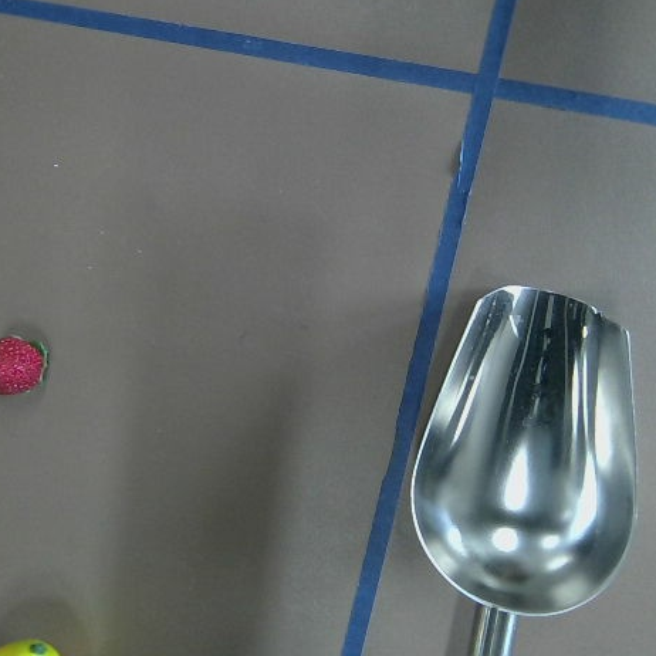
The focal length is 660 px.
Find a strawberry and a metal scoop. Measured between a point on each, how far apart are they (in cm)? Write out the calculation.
Strawberry: at (12, 365), depth ~ 34.0 cm
Metal scoop: at (523, 479), depth ~ 30.9 cm
Offset across the image ~ 25.7 cm
Depth offset = 34.0 - 30.9 = 3.1 cm
Total distance = sqrt(offset across the image**2 + depth offset**2) = sqrt(25.7**2 + 3.1**2) = 25.9 cm
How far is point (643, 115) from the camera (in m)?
0.32
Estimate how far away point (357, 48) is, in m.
0.33
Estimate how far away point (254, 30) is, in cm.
34.1
